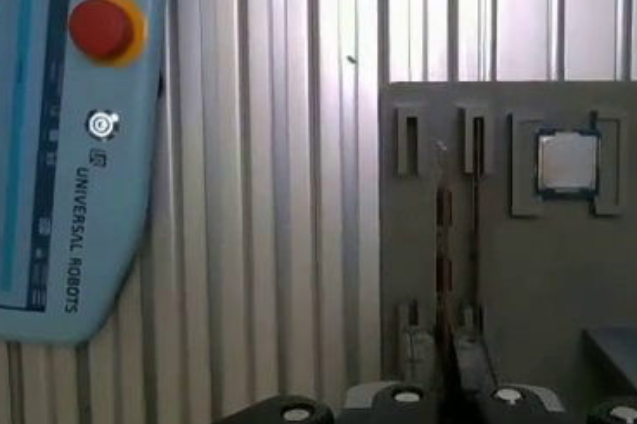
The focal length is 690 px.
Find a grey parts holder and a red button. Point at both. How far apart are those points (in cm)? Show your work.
Grey parts holder: at (570, 255), depth ≈ 39.6 cm
Red button: at (101, 28), depth ≈ 33.6 cm
Gap across the image ≈ 27.4 cm
Depth gap = 39.6 − 33.6 = 6.0 cm
Total distance = √(gap across the image² + depth gap²) = √(27.4² + 6.0²) = 28.0 cm
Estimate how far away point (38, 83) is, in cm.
35.9
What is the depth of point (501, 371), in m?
0.399
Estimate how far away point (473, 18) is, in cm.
39.2
